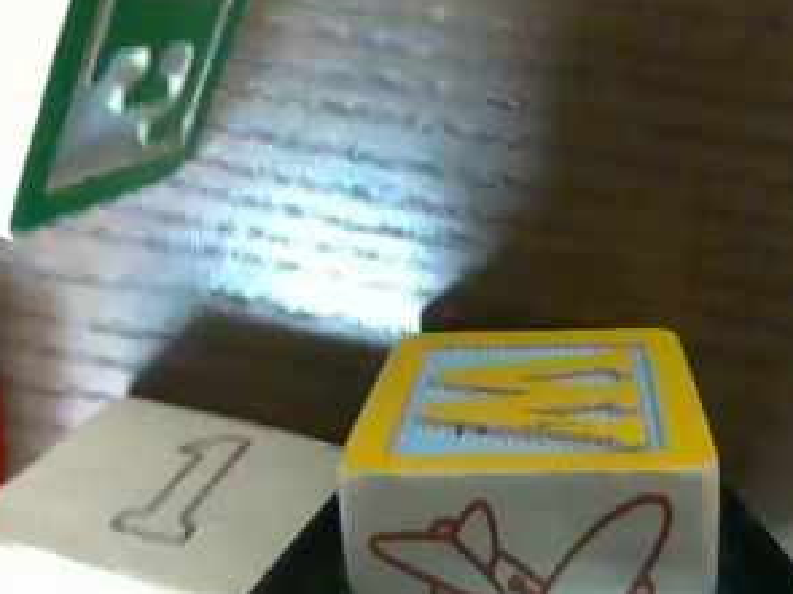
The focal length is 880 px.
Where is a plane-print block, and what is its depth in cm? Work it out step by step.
Location: (525, 469)
Endpoints: (345, 528), (716, 528)
Span in pixels = 716 - 345 = 371 px
Real span ~ 2.8 cm
Depth = focal length * real span / span in pixels = 880 * 2.8 / 371 = 6.6 cm
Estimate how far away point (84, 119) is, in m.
0.071
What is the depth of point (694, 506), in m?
0.065
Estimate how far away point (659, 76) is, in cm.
8.7
